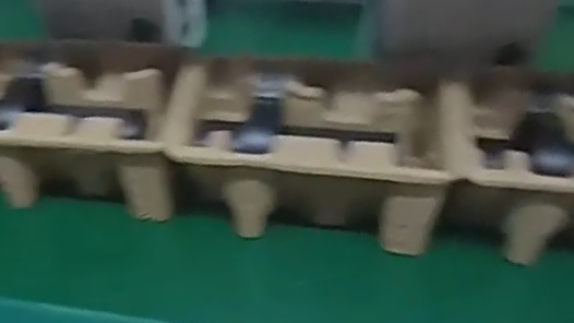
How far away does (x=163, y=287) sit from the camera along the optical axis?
28.16 inches

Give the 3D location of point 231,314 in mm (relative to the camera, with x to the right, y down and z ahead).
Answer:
(-58, 159, 718)

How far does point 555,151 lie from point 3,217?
505 millimetres

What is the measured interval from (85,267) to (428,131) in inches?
14.31

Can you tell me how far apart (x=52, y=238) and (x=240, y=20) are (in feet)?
1.587

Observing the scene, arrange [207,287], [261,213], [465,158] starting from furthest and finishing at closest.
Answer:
[207,287]
[261,213]
[465,158]

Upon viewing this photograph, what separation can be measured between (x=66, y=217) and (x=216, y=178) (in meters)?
0.207

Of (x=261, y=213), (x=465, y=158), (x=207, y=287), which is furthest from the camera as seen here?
(x=207, y=287)

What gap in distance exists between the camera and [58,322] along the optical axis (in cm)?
52.4

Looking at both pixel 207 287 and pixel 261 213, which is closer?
pixel 261 213

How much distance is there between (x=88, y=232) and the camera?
70.4 cm

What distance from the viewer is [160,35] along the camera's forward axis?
74.8cm

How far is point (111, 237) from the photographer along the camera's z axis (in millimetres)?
709

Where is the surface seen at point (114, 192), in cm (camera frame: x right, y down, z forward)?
(-17.1, 3.1, 67.4)

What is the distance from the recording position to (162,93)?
644 mm

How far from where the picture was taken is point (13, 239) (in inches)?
26.83

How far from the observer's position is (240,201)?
602 millimetres

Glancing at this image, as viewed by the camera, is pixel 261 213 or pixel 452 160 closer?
pixel 452 160

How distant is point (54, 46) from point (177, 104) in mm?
158

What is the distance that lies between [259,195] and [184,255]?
0.154 meters

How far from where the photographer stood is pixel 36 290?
2.263 ft

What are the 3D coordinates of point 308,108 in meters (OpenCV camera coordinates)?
(0.017, -0.046, 0.624)
